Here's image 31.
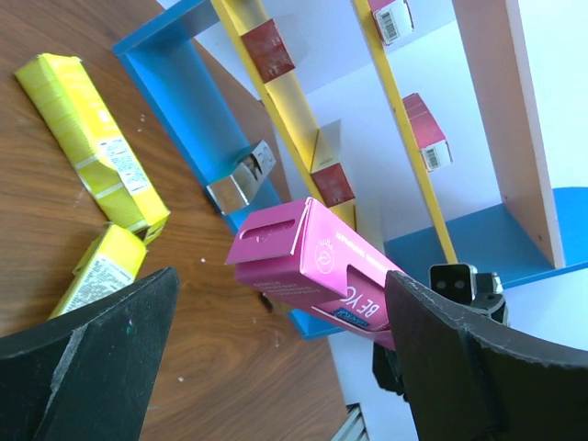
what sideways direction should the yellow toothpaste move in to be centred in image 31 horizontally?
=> Right.
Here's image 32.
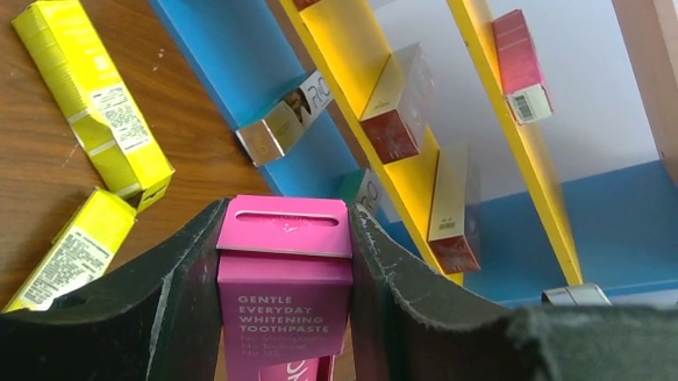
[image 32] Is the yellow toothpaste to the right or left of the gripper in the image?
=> Left.
